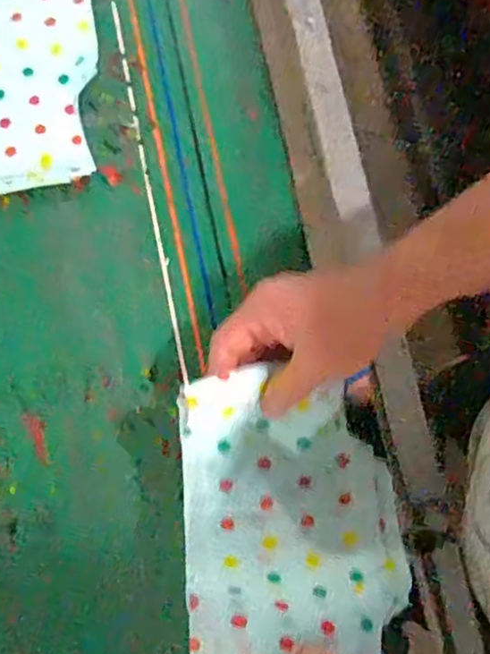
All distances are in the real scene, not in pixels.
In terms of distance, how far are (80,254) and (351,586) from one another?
1.185 ft

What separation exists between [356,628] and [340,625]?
1.1 cm

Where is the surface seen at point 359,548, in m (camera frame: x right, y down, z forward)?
(0.080, 0.157, 0.426)

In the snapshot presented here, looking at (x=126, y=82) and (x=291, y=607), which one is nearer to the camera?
(x=291, y=607)

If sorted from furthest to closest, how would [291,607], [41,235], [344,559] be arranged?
[41,235] → [344,559] → [291,607]

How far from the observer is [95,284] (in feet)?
1.877

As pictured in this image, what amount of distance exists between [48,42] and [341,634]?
55.0cm

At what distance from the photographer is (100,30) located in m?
0.635

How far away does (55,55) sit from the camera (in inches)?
24.28

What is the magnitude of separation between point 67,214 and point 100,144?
0.222 ft

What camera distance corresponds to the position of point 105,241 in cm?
58.3

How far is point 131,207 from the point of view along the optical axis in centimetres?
58.9

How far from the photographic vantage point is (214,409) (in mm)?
441

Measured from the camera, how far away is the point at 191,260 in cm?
56.6

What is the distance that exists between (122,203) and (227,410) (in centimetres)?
24.0

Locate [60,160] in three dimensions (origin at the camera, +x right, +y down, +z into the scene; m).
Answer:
(-0.156, -0.134, 0.588)

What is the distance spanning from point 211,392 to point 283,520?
10.2 centimetres

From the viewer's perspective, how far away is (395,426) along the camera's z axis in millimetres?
463

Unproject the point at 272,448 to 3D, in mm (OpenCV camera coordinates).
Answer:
(20, 90, 454)

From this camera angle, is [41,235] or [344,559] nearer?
[344,559]

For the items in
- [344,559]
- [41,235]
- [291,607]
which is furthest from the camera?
[41,235]

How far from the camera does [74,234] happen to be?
1.927 ft
